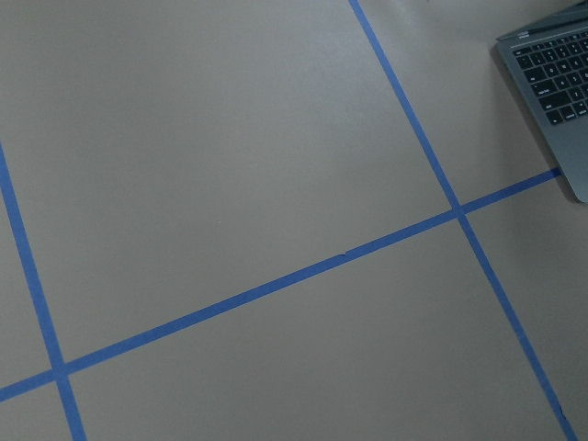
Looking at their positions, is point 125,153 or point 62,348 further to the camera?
point 125,153

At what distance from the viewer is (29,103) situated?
0.413 m

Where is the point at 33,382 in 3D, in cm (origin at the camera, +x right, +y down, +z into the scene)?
(-21.9, 13.5, 35.6)

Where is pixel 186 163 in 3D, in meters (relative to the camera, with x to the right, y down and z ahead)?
(-0.106, -0.057, 0.420)

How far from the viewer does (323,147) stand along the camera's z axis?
1.459ft

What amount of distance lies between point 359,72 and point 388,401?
34.1cm

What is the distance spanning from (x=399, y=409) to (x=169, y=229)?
0.888ft

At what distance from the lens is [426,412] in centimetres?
39.4

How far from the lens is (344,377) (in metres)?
0.392

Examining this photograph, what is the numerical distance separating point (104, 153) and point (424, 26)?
1.257 feet

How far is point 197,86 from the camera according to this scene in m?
0.441

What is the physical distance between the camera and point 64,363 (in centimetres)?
36.3

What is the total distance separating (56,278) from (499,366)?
0.422 m

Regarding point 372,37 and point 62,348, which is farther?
point 372,37

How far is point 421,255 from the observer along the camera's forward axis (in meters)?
0.430

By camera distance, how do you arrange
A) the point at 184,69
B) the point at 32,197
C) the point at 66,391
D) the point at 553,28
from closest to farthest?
the point at 66,391 → the point at 32,197 → the point at 184,69 → the point at 553,28

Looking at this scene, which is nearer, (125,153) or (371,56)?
(125,153)

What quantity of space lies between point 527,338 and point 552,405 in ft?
0.216

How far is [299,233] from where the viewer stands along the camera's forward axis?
419 millimetres

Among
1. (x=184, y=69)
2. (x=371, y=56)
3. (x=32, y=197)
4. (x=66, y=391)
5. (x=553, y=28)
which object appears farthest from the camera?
(x=553, y=28)

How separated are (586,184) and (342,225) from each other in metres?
0.284

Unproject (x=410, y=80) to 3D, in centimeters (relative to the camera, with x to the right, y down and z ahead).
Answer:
(13.0, -15.9, 47.8)

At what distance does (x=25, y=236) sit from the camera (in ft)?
1.257
